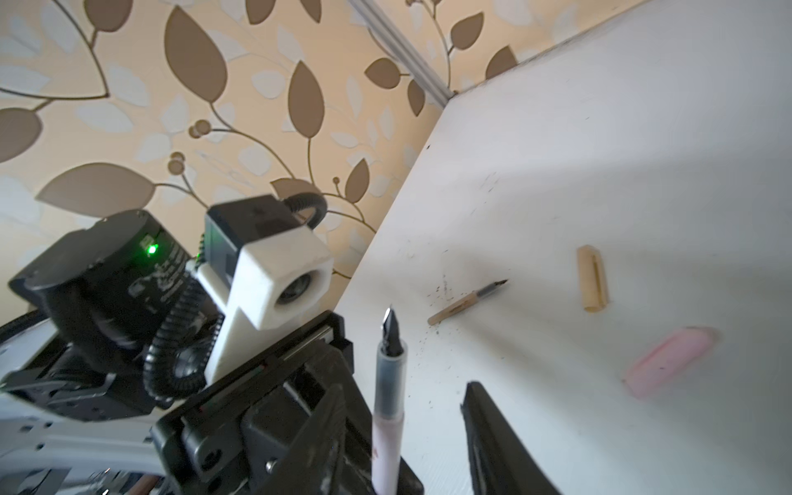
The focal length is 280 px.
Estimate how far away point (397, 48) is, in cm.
70.0
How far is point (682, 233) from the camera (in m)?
0.217
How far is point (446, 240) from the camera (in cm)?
44.9
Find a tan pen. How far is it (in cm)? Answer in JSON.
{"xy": [474, 296], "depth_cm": 33.6}
